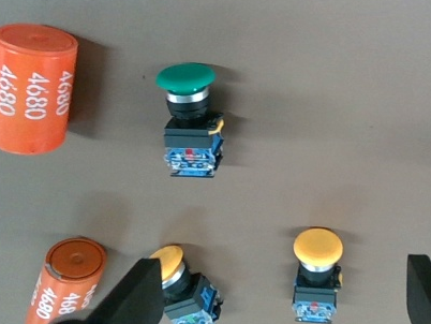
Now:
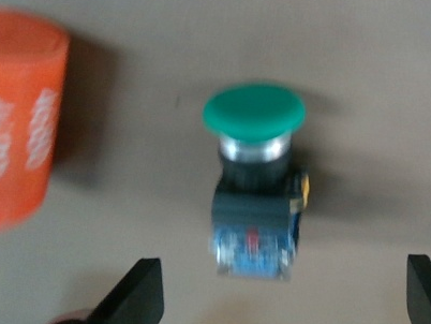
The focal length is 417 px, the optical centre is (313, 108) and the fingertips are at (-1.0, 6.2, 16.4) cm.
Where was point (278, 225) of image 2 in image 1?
[203, 144]
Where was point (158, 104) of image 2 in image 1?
[131, 79]
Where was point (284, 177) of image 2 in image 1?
[206, 117]
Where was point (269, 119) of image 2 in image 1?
[193, 80]
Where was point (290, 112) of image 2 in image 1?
[205, 75]
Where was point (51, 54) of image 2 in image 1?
[69, 50]
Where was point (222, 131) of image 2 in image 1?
[166, 87]
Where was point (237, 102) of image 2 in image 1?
[175, 71]
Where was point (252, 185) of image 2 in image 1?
[185, 121]
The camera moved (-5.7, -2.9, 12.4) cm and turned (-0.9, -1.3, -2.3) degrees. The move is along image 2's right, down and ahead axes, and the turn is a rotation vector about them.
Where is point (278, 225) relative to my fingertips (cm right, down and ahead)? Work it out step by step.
Match in image 1: (203, 144)
Lens distortion: small
Without the rotation = (203, 144) rotated by (0.9, 1.3, 2.3) degrees = (212, 133)
Parallax in y = 133 − 225 = -92 px
Pixels from centre = 133 − 108 = 25 px
Depth = (focal length × move down − pixels from centre × move ahead) / parallax = (417 × (-2.9) − 25 × 12.4) / (-92) = (-1209.3 − 310) / (-92) = -1519.3 / (-92) = 16.5 cm
Right of the camera = (x − centre x) × depth / focal length = (278 − 313) × 16.5 / 417 = -1.4 cm
Down from the camera = (y − centre y) × depth / focal length = (225 − 108) × 16.5 / 417 = 4.6 cm
From the fingertips = (right, down, depth) − fingertips = (-1.4, 4.6, 16.5) − (-1.0, 6.2, 16.4) = (-0.4, -1.6, 0.1) cm
Between the fingers? maybe
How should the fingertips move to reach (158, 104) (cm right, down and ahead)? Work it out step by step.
Match in image 1: (131, 79)
Lens distortion: small
Without the rotation = (131, 79) rotated by (0.9, 1.3, 2.3) degrees = (143, 66)
Parallax in y = 66 − 104 = -38 px
Pixels from centre = 66 − 108 = -42 px
Depth = (focal length × move down − pixels from centre × move ahead) / parallax = (417 × (-2.9) − (-42) × 12.4) / (-38) = (-1209.3 − (-520.8)) / (-38) = -688.5 / (-38) = 18.1 cm
Right of the camera = (x − centre x) × depth / focal length = (158 − 313) × 18.1 / 417 = -6.7 cm
Down from the camera = (y − centre y) × depth / focal length = (104 − 108) × 18.1 / 417 = -0.2 cm
From the fingertips = (right, down, depth) − fingertips = (-6.7, -0.2, 18.1) − (-1.0, 6.2, 16.4) = (-5.7, -6.4, 1.7) cm
Between the fingers? no
